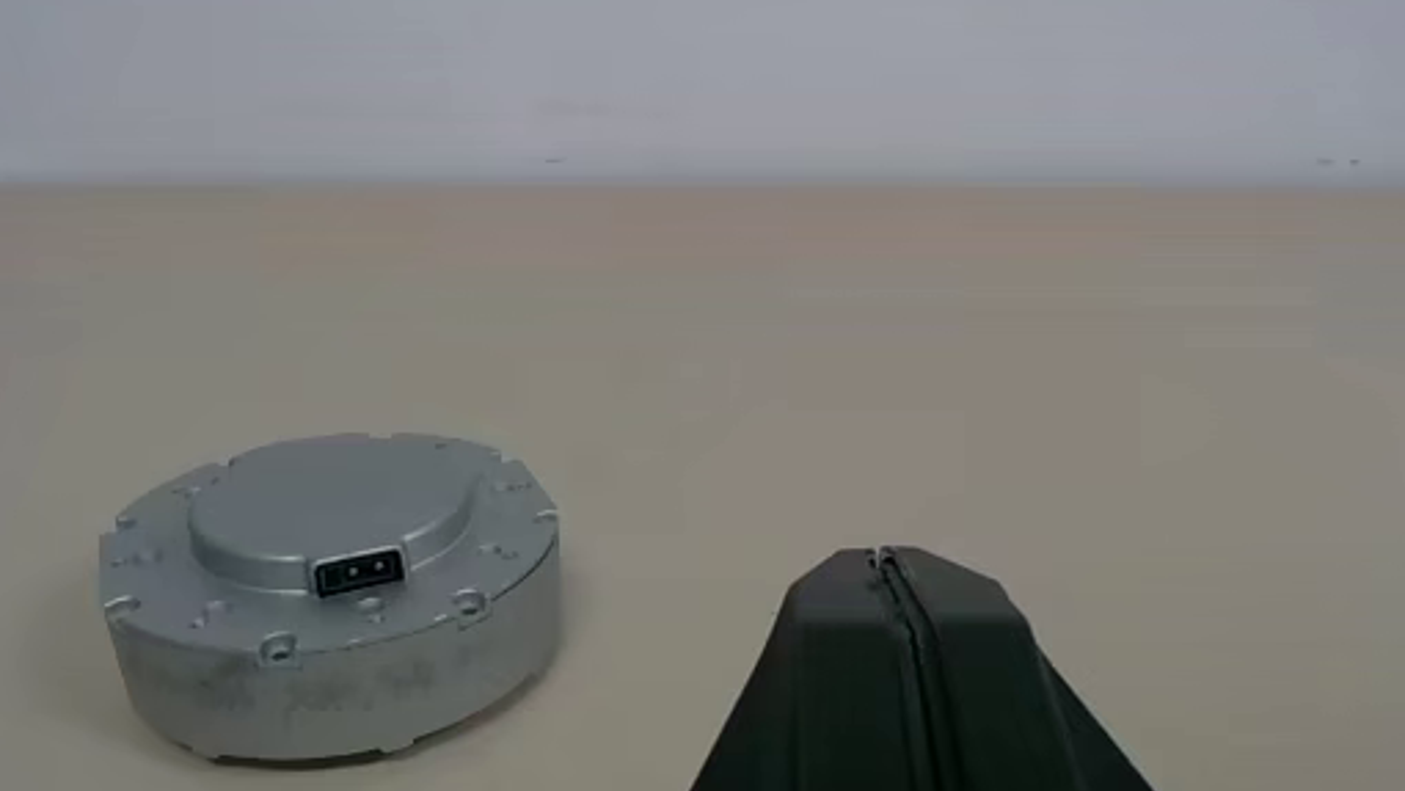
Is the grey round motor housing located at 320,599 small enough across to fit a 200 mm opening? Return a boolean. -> true
